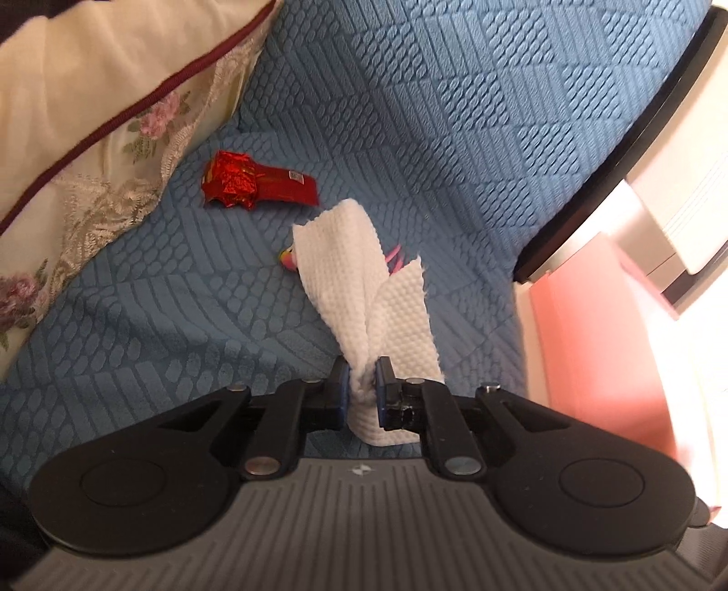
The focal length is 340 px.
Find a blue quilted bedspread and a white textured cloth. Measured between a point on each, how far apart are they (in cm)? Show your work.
Blue quilted bedspread: pixel (461, 120), depth ≈ 29.3 cm
White textured cloth: pixel (375, 314), depth ≈ 16.4 cm
Gap across the image ≈ 19.5 cm
Depth gap = 29.3 - 16.4 = 12.9 cm
Distance = √(gap across the image² + depth gap²) = √(19.5² + 12.9²) = 23.4 cm
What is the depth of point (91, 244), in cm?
16.6
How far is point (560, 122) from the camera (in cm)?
26.6
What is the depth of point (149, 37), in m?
0.121
